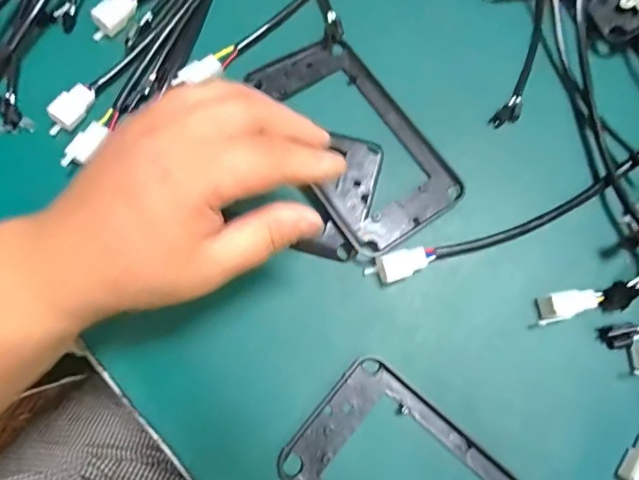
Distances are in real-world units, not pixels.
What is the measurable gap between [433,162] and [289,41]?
157 mm

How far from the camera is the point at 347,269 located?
0.28 metres

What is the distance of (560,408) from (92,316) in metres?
0.27

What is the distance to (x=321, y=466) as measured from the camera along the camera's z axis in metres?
0.26

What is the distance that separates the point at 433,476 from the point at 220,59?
12.21 inches

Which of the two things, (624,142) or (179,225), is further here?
(624,142)

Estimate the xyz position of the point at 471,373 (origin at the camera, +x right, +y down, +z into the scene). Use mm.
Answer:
(94, 82, 270)

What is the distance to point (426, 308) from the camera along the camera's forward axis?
0.28 m

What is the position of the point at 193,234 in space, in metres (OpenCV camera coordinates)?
(-0.052, -0.002, 0.181)

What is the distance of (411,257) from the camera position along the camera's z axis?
0.906ft

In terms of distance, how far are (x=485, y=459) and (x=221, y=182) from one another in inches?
8.54

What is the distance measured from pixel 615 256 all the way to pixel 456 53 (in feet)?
0.62

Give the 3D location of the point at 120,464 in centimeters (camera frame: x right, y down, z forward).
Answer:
(-16.5, 18.6, 36.3)

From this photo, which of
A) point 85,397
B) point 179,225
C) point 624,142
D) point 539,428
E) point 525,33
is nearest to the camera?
point 179,225

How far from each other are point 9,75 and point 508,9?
1.243ft

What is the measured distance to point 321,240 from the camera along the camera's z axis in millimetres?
285

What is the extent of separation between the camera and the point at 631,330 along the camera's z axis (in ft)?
0.88

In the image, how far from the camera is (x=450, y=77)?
340 millimetres

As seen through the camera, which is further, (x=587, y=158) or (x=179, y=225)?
(x=587, y=158)

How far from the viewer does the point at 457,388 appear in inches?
10.50

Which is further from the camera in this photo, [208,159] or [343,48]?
[343,48]

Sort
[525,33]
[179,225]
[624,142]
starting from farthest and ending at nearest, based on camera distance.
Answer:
1. [525,33]
2. [624,142]
3. [179,225]

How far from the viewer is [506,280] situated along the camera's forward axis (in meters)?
0.29
